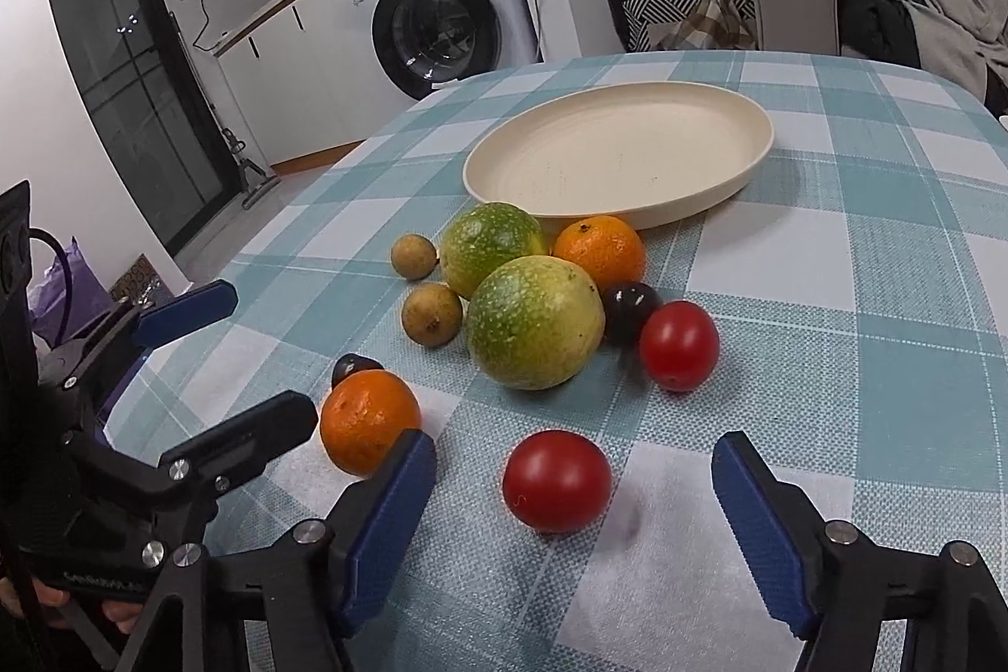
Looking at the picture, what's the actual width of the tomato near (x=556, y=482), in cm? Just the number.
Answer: 3.2
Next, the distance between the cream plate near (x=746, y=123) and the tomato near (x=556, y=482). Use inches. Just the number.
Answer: 10.5
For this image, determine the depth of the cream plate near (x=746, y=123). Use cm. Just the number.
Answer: 27.5
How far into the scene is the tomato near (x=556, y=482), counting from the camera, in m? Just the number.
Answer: 0.121
